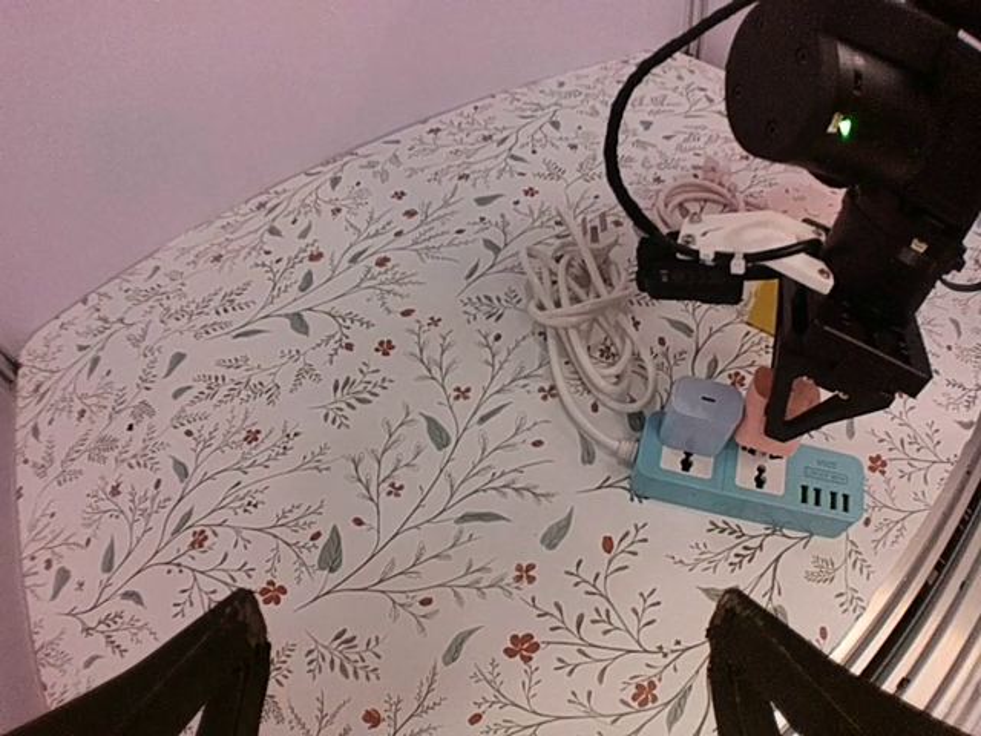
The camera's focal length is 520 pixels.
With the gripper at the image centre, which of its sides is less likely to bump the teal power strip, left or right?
left
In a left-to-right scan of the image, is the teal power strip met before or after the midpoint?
after
